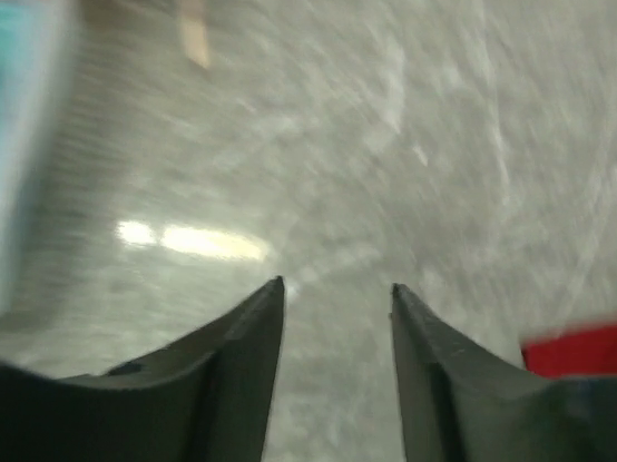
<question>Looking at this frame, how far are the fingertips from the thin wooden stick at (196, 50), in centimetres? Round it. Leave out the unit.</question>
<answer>36</answer>
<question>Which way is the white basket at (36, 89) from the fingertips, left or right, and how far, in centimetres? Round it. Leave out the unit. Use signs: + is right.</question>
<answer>-21</answer>
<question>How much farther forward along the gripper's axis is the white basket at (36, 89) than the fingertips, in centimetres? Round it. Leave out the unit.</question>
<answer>17</answer>
